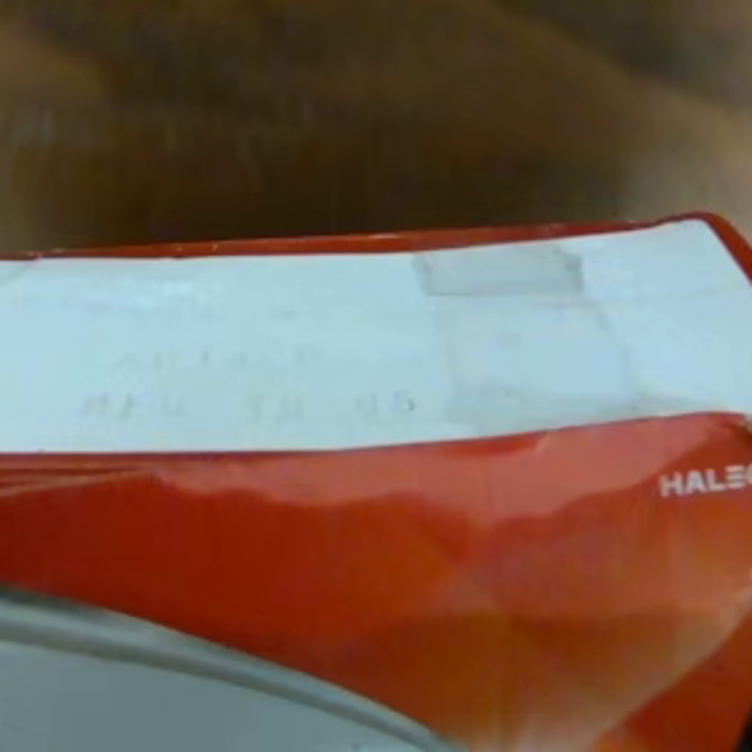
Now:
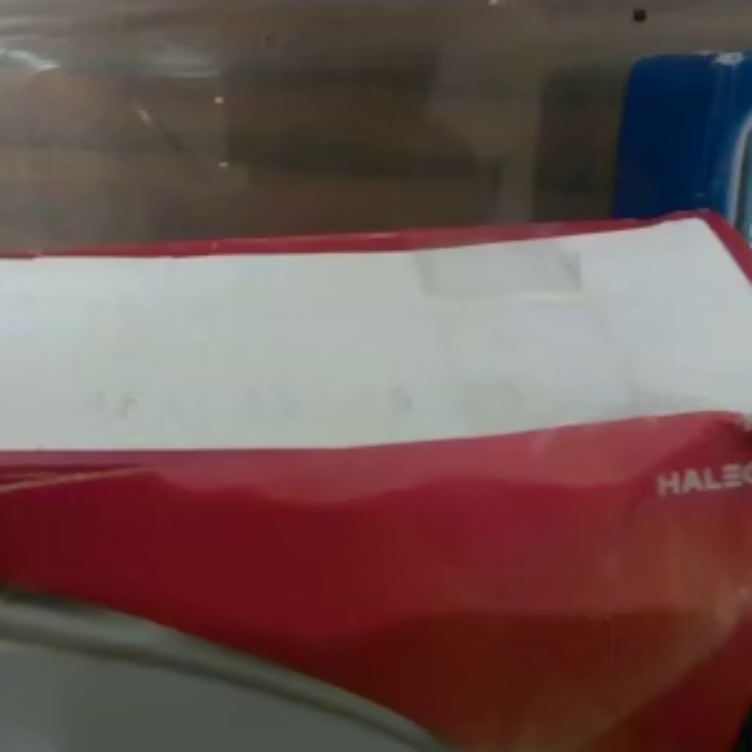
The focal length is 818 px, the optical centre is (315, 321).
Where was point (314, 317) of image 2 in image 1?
moved
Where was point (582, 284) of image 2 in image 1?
moved
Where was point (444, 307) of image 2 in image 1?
moved
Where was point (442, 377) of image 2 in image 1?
moved
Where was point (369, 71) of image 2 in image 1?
out of view
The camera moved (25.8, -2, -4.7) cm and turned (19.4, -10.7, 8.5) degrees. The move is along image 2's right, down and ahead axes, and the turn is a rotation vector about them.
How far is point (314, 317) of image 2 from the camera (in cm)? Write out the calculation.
In image 1: it moved, so can't triangulate
Estimated depth ≈ 6.2 cm
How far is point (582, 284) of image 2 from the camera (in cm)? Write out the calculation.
In image 1: it moved, so can't triangulate
Estimated depth ≈ 6.5 cm
